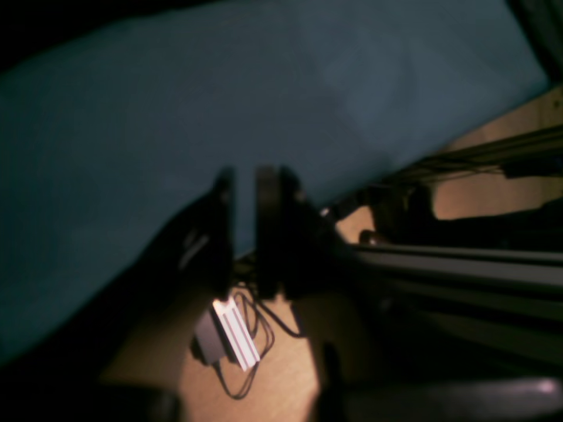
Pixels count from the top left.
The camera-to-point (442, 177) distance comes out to 1.140 m.
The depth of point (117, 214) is 0.149 m.
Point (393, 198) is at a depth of 1.366 m.
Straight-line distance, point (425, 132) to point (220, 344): 0.811 m.
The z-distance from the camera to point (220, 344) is 0.878 m.
